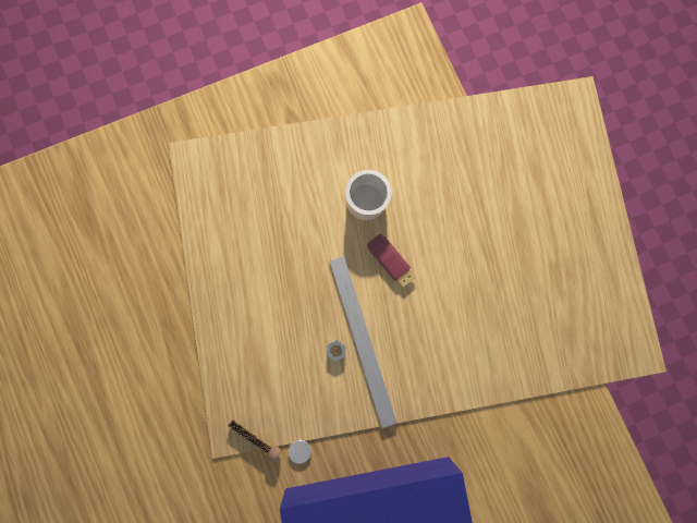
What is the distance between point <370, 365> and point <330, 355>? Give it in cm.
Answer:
Approx. 4 cm
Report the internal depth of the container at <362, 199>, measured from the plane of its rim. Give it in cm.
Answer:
Approx. 3 cm
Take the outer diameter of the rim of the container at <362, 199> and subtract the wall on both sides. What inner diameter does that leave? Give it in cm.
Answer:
Approx. 3 cm
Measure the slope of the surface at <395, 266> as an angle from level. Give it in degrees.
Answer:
Approx. 1 deg
